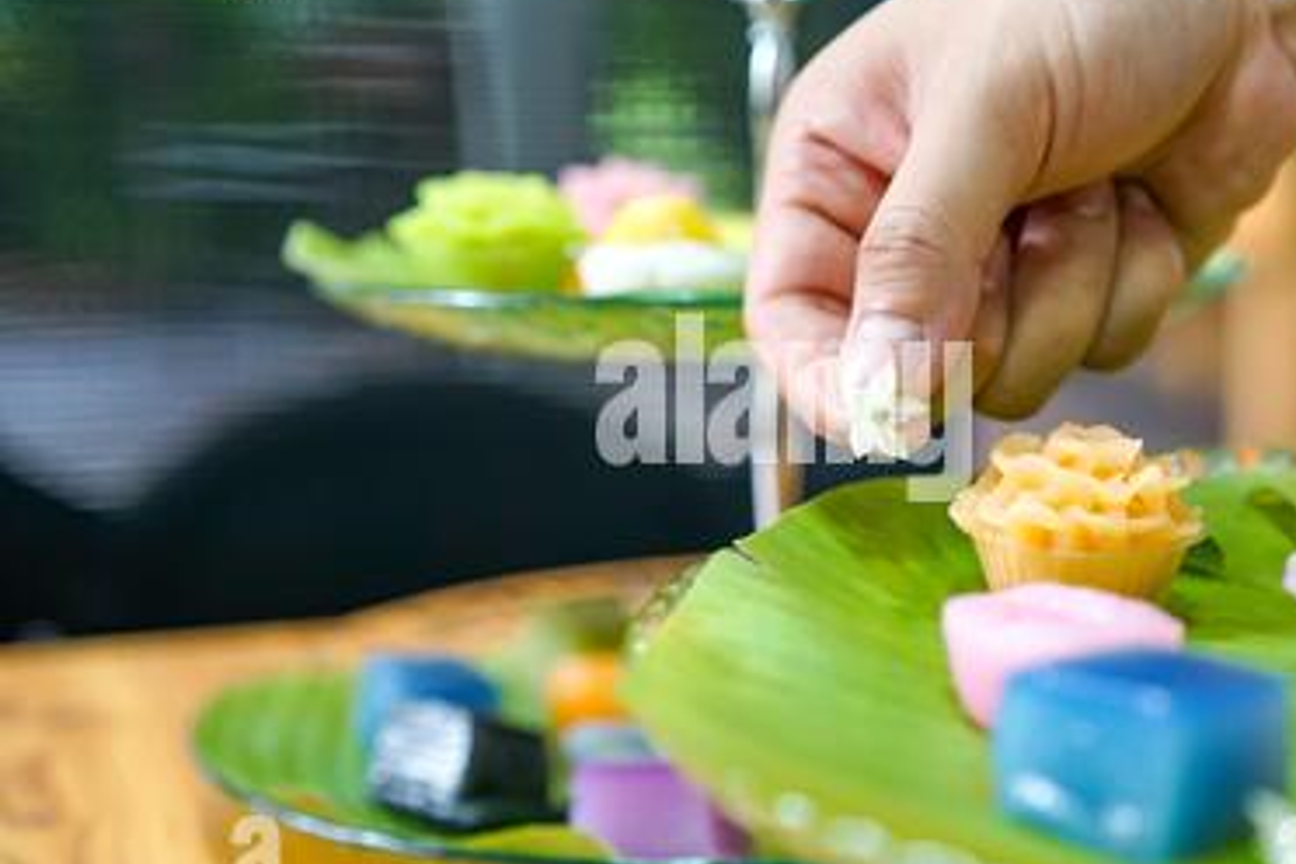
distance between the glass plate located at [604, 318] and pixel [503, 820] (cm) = 10.4
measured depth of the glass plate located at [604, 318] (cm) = 70.9
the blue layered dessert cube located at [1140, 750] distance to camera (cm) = 44.2
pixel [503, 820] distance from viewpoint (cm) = 70.2
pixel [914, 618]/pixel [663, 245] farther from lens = pixel [663, 245]
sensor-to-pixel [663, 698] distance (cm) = 46.8
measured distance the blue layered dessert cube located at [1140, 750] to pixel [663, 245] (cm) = 36.4
